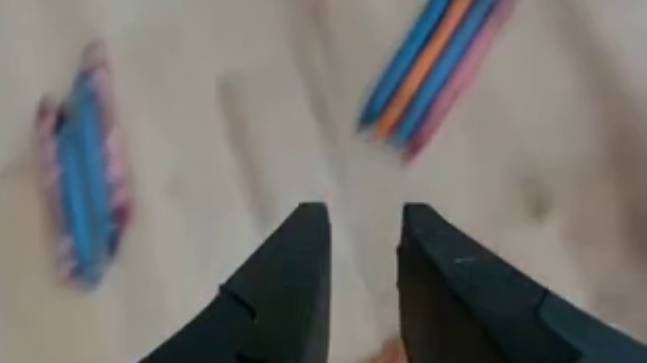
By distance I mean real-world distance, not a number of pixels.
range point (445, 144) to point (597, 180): 2.7 inches.
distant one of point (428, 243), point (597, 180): Point (597, 180).
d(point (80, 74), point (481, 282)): 12.0 inches.
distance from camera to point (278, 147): 12.8 inches.
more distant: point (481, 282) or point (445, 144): Point (445, 144).
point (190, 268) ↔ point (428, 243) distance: 9.8 inches.
